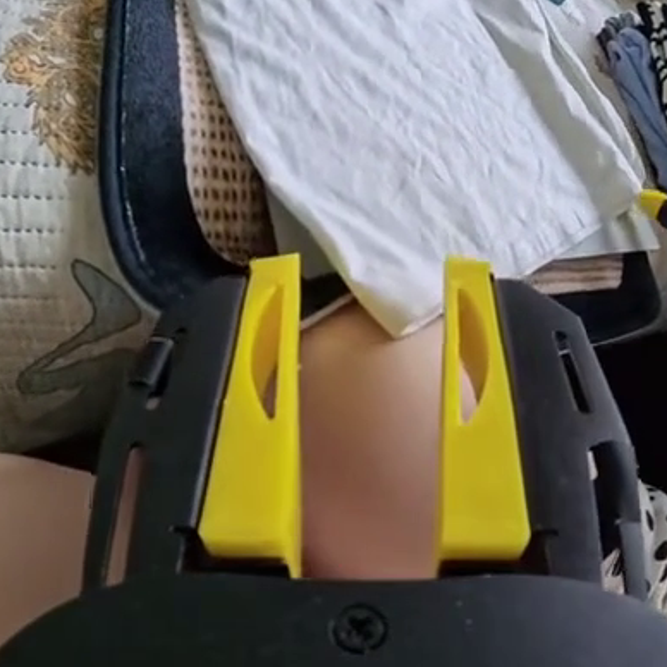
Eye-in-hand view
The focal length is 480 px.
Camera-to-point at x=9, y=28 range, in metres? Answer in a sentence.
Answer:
From the viewpoint of this photo, the point at x=9, y=28 is 0.252 m away.
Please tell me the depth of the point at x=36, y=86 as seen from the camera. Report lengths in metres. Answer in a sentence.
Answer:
The distance from the camera to the point at x=36, y=86 is 0.251 m.
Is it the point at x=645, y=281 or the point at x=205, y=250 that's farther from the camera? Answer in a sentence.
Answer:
Of the point at x=645, y=281 and the point at x=205, y=250, the one farther from the camera is the point at x=645, y=281.
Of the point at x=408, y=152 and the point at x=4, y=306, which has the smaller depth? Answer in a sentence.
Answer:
Between the point at x=408, y=152 and the point at x=4, y=306, the one closer to the camera is the point at x=4, y=306.
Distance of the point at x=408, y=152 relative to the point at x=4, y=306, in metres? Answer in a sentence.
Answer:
From the point at x=4, y=306 to the point at x=408, y=152 it is 0.315 m.
